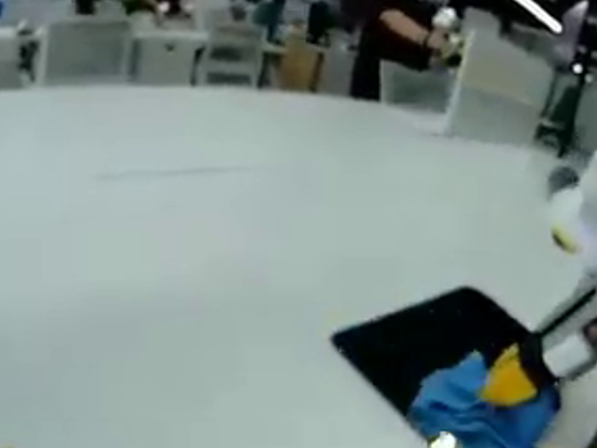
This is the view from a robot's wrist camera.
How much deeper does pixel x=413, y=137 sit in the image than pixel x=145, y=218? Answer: Approximately 72.7 cm.
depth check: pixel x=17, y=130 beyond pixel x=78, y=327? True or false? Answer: True.
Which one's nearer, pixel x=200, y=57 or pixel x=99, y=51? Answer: Pixel x=99, y=51.
